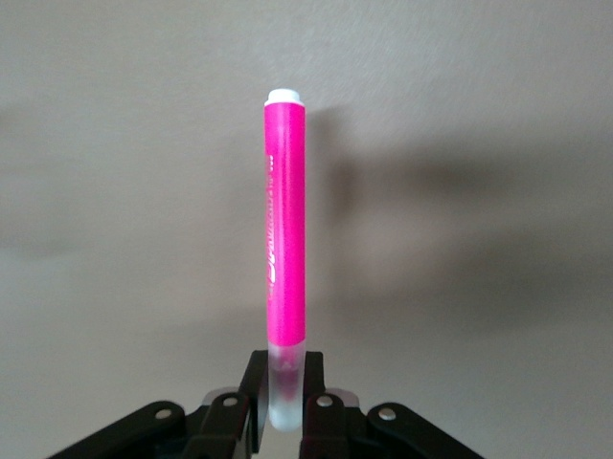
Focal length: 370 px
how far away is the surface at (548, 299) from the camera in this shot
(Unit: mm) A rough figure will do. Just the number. 185
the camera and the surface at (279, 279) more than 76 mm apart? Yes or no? Yes.
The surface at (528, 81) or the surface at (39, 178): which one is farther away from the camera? surface at (39, 178)
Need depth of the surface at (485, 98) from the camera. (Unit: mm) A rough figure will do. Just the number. 163
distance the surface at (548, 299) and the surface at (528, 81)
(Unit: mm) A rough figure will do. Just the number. 106
